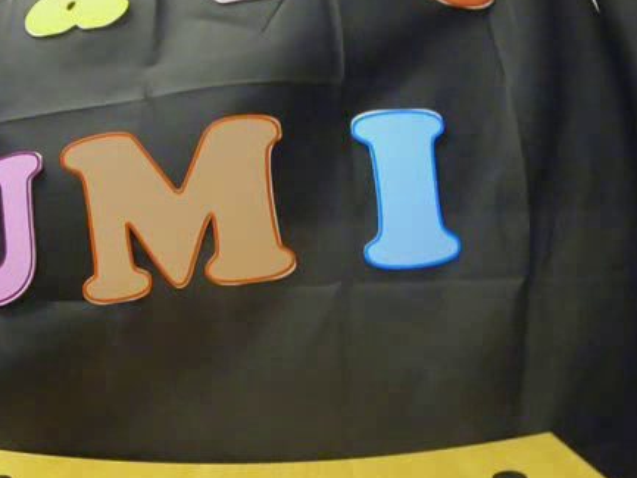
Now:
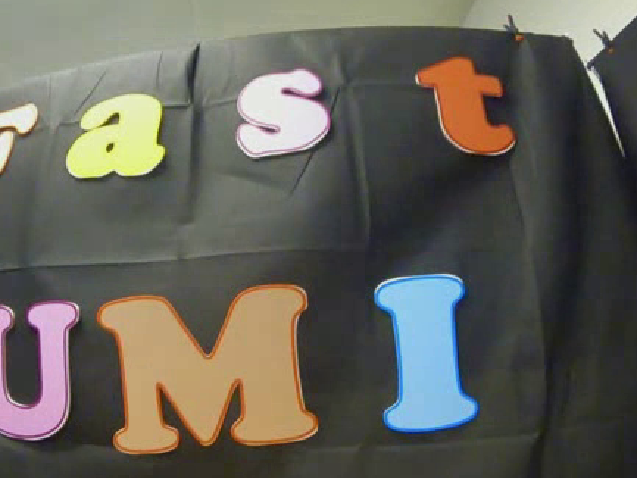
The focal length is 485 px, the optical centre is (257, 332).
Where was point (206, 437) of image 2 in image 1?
[179, 279]
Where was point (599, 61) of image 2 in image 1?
out of view
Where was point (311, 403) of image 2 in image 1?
[288, 238]
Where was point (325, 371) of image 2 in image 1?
[302, 204]
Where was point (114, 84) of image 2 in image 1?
out of view
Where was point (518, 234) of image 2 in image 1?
[498, 82]
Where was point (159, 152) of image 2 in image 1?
[123, 4]
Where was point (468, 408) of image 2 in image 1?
[451, 245]
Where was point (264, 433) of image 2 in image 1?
[239, 271]
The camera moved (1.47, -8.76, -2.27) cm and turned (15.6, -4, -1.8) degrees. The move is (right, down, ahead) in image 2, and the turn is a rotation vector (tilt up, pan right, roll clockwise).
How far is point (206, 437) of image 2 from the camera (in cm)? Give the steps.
Match in image 1: (179, 279)
Lens distortion: too large to triangulate
Estimated depth ≈ 75.6 cm
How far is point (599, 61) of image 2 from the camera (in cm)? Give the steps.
Match in image 1: out of view, so can't triangulate
Estimated depth ≈ 79.0 cm
